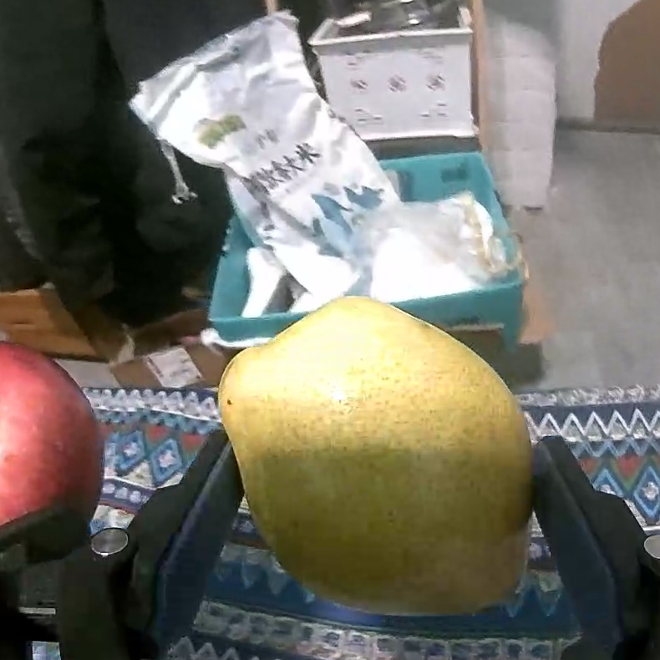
How wide must the gripper open to fit around the yellow-green pear? Answer: Approximately 6.0 centimetres.
Roughly how far is the red apple at (2,441) from the teal crate at (434,177) in the actual scene? Answer: Approximately 67.8 centimetres.
